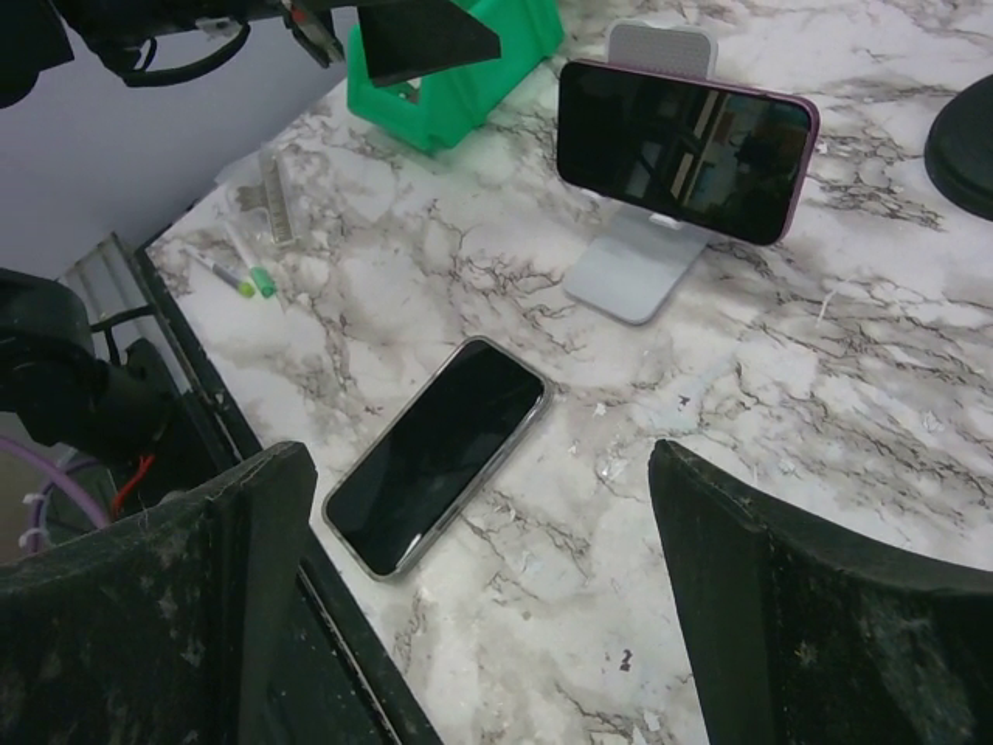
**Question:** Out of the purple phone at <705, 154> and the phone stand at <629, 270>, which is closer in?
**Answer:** the purple phone

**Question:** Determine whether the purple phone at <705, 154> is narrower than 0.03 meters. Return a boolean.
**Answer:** false

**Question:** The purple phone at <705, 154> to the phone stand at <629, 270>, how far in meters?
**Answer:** 0.090 meters

